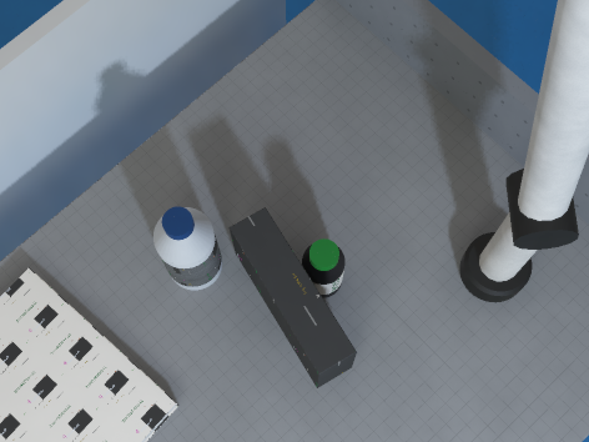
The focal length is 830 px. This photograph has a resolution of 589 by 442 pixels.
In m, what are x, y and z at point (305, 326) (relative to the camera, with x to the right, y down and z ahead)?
(0.010, 0.103, 0.815)

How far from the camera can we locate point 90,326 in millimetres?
888

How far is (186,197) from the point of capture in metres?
0.959

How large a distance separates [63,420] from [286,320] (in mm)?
260

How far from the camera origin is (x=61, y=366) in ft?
2.865

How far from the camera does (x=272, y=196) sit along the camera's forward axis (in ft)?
3.146

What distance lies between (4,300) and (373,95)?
48.5cm

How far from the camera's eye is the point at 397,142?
3.215ft

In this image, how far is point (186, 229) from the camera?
795mm

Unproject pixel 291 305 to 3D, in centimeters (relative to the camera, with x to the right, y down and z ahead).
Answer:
(-0.3, 8.3, 82.2)

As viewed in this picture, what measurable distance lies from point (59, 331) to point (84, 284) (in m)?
0.065

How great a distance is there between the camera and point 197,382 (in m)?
0.888

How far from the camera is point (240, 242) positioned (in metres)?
0.844

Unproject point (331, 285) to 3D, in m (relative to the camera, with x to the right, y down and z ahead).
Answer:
(0.038, 0.067, 0.873)

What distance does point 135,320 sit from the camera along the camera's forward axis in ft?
2.990
